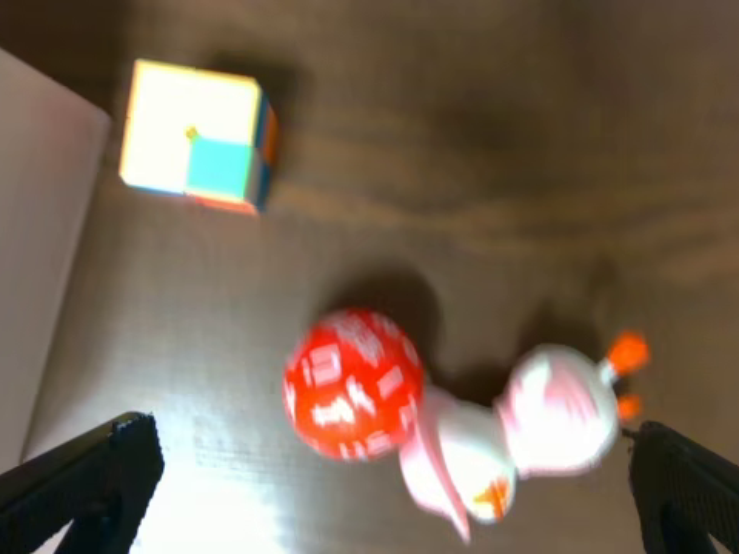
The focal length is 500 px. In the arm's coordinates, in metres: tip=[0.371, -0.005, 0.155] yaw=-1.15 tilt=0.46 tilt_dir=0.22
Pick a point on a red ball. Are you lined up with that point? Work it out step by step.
Red ball: pixel (353, 379)
Where the gripper would land: (363, 367)
Gap right in the picture ≈ -0.004 m
Gap up in the picture ≈ -0.004 m
Picture right, in the arm's axes = (cos(yaw), sin(yaw)) = (cos(-1.15), sin(-1.15)) = (0.408, -0.913)
Picture up, in the arm's axes = (-sin(yaw), cos(yaw)) = (0.913, 0.408)
Move = gap right · picture right + gap up · picture up = -0.004 · (0.408, -0.913) + (-0.004) · (0.913, 0.408) = (-0.005, 0.002) m
Target = tip + move = (0.371, -0.005) + (-0.005, 0.002) = (0.366, -0.003) m
Length of the move = √((-0.005)² + 0.002²) = 0.005 m
Lined up (within 0.02 m)? 0.005 < 0.02, so yes
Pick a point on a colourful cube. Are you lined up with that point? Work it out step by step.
Colourful cube: pixel (199, 143)
Where the gripper would land: (363, 367)
Gap right in the picture ≈ -0.067 m
Gap up in the picture ≈ 0.090 m
Picture right, in the arm's axes = (cos(yaw), sin(yaw)) = (cos(-1.15), sin(-1.15)) = (0.408, -0.913)
Picture up, in the arm's axes = (-sin(yaw), cos(yaw)) = (0.913, 0.408)
Move = gap right · picture right + gap up · picture up = -0.067 · (0.408, -0.913) + 0.090 · (0.913, 0.408) = (0.055, 0.098) m
Target = tip + move = (0.371, -0.005) + (0.055, 0.098) = (0.426, 0.093) m
Length of the move = √(0.055² + 0.098²) = 0.112 m
Lined up (within 0.02 m)? 0.112 ≥ 0.02, so no
